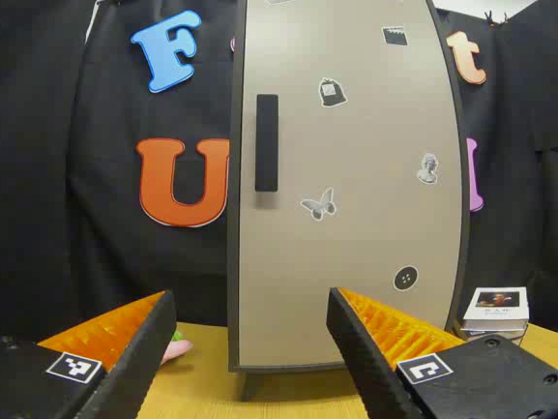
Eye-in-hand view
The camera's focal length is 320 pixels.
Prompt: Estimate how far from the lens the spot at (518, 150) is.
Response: 0.960 metres.

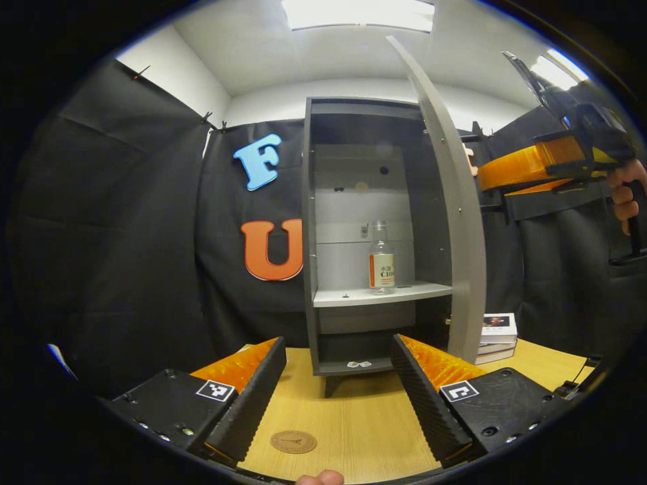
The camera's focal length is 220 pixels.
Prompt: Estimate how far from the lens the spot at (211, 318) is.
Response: 0.884 metres.

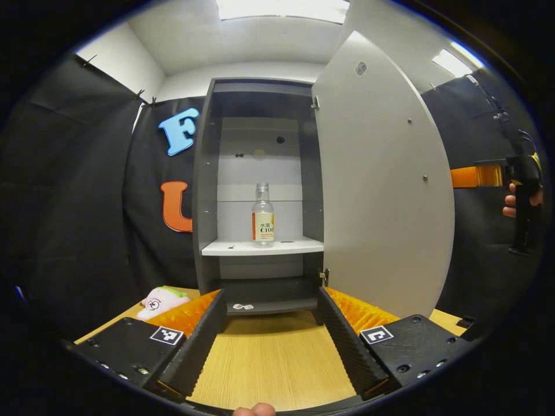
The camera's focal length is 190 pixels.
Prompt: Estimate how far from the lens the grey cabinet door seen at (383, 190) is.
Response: 0.267 metres.

